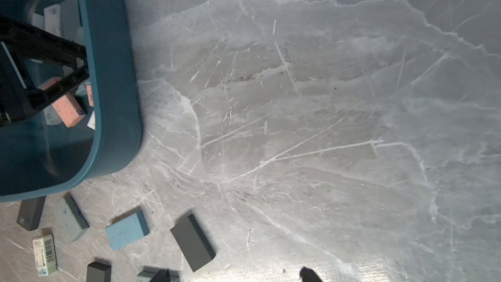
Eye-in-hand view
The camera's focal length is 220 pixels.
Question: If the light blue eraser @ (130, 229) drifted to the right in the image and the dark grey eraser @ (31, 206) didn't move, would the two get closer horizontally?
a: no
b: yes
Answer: a

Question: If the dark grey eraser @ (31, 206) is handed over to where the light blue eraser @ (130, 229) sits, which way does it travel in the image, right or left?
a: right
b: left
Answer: a

